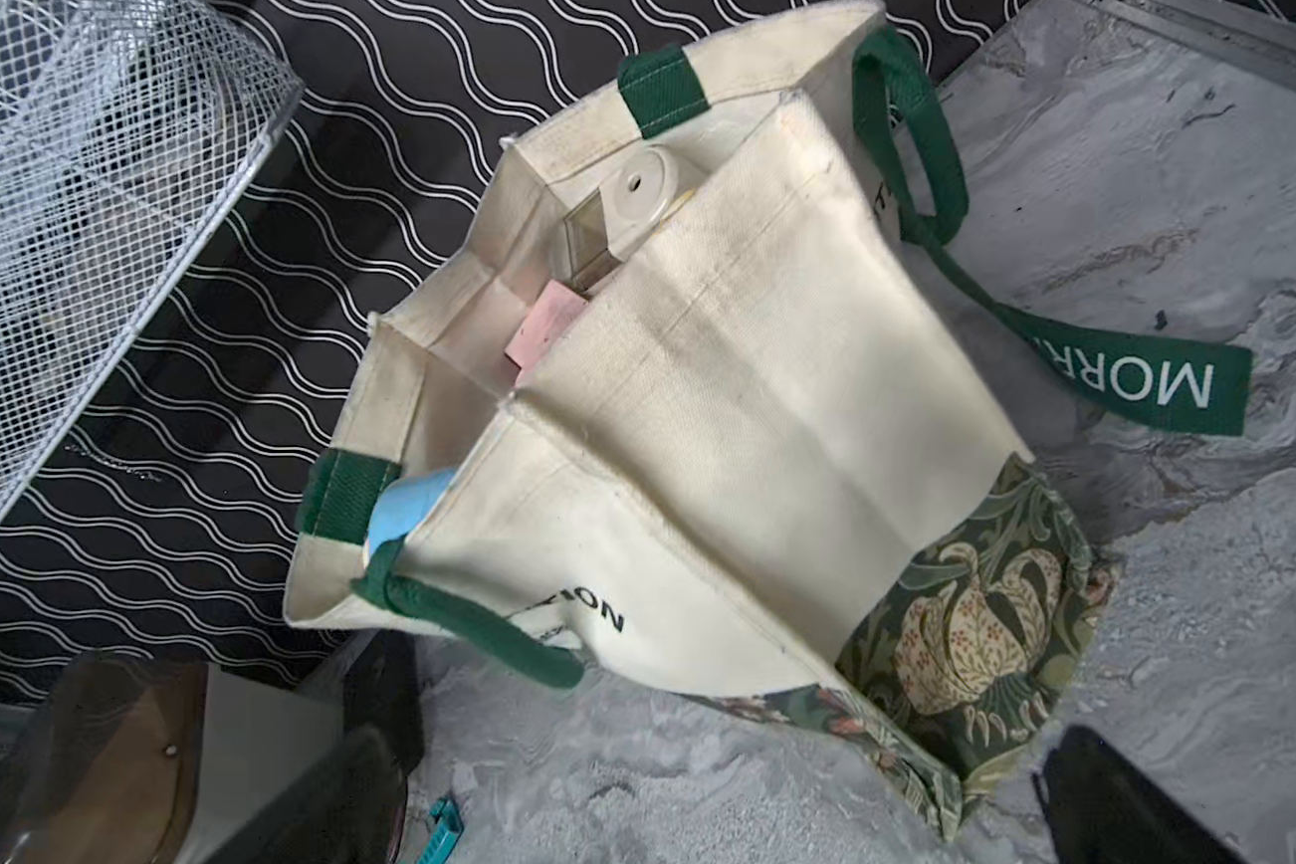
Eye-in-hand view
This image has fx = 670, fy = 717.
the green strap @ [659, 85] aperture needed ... 1.5 inches
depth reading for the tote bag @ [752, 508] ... 8.6 inches
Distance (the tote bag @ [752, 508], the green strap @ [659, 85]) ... 8.6 inches
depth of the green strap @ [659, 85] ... 13.2 inches
